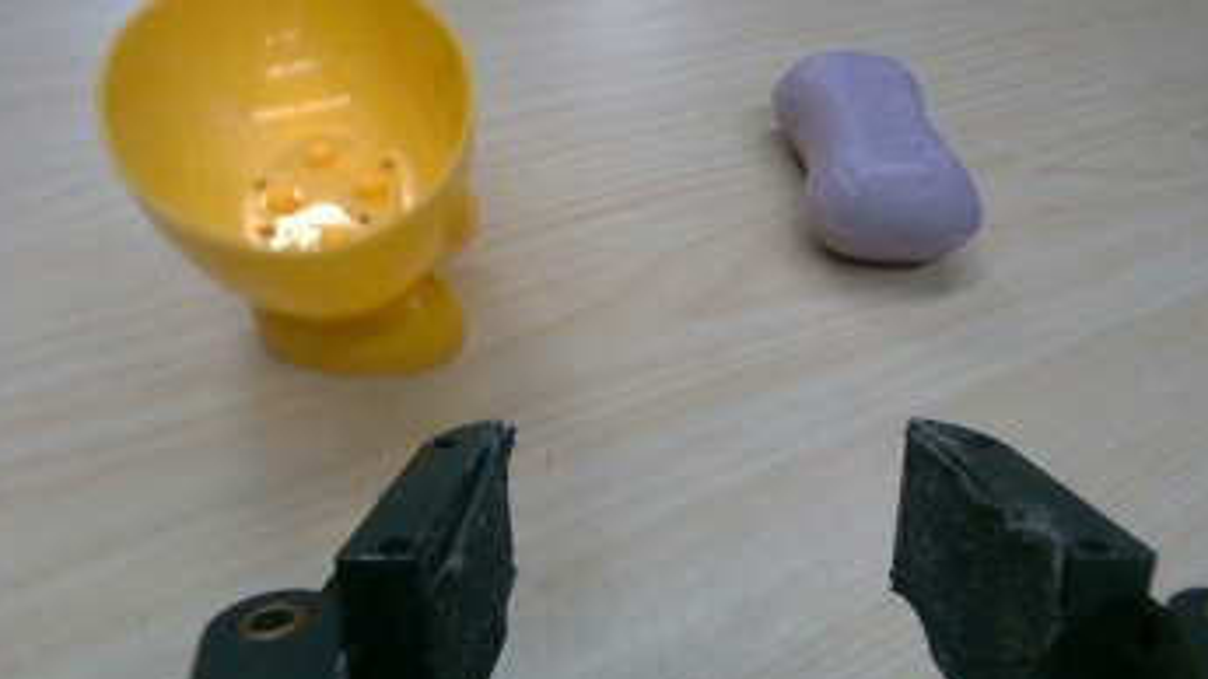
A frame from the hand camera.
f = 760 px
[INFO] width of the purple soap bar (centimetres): 4
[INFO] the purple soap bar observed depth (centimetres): 21
